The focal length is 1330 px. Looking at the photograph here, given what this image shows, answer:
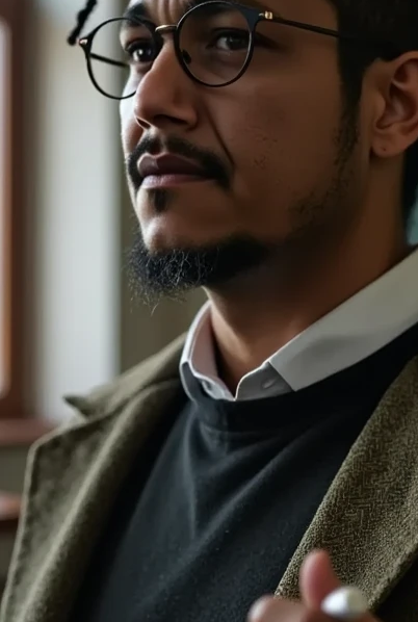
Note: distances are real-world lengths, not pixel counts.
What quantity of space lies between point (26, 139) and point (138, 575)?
2.72 m

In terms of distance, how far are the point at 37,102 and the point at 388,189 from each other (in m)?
2.59

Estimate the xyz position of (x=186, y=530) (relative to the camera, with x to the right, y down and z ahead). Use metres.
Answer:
(-0.02, 0.21, 1.29)

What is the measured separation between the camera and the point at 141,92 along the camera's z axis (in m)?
1.29

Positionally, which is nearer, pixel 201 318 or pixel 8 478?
pixel 201 318

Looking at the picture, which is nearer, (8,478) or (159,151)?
(159,151)

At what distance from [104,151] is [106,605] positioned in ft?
7.82

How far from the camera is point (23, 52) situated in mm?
3876

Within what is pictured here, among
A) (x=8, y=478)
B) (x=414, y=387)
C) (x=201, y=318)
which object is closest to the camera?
(x=414, y=387)

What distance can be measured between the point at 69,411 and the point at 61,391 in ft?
0.20

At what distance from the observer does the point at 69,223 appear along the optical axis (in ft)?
12.3

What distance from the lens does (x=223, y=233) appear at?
1.27m

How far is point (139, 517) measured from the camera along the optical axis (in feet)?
4.51

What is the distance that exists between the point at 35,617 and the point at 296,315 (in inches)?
15.6

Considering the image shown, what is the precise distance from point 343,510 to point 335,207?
33cm

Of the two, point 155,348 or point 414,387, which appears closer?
point 414,387

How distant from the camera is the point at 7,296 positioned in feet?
12.8

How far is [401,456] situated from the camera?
115cm

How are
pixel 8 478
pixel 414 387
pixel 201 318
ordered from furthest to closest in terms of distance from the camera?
pixel 8 478
pixel 201 318
pixel 414 387

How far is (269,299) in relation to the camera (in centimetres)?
133

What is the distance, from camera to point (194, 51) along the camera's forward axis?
1.30m

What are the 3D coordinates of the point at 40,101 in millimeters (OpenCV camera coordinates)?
(-484, -600, 3848)

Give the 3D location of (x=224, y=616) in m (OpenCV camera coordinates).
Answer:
(0.01, 0.27, 1.19)
